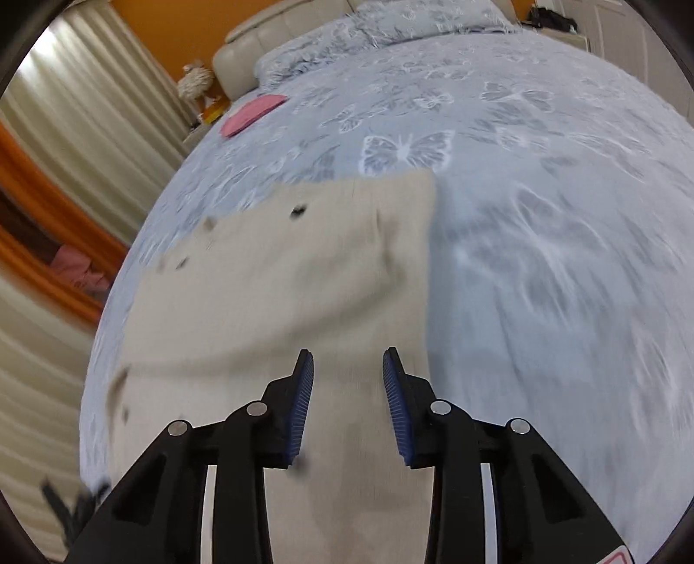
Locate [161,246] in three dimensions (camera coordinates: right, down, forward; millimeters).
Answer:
(-446, -110, 524)

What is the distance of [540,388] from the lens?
0.137 meters

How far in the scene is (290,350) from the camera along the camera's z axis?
0.217 metres

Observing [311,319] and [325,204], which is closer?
[311,319]

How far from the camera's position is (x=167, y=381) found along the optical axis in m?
0.265

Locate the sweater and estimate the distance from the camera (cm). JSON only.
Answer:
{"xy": [277, 295], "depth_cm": 25.5}

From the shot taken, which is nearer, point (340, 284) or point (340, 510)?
point (340, 510)

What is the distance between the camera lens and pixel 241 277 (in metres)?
0.297

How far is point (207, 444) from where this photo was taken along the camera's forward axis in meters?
0.065

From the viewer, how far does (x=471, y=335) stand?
0.177 meters

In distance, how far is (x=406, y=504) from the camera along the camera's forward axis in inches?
4.88

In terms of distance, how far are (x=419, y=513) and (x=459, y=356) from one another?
0.110m

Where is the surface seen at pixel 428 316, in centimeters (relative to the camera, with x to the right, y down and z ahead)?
(6.0, 1.8, 19.8)

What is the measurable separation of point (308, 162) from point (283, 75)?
983 mm

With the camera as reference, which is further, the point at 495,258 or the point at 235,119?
the point at 235,119

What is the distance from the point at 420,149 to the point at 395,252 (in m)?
0.178

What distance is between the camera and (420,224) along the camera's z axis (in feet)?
0.750

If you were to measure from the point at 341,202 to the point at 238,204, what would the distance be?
23.3 cm
